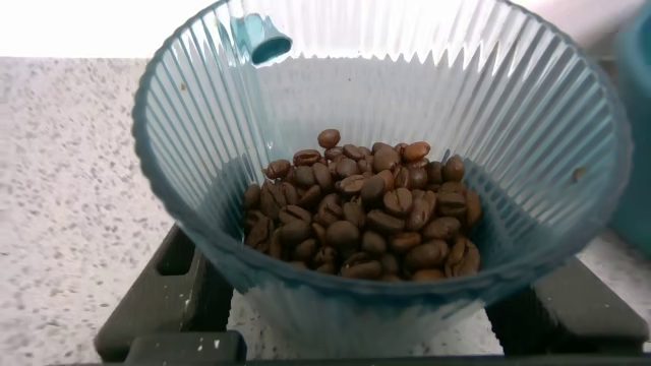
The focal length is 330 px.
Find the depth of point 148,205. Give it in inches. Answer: Approximately 7.2 in.
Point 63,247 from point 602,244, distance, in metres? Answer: About 0.273 m.
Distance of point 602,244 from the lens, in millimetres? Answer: Close to 160 mm.
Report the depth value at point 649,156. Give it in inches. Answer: The depth is 4.6 in.
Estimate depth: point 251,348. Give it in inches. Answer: It's roughly 5.3 in from the lens.
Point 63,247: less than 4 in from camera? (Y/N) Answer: N
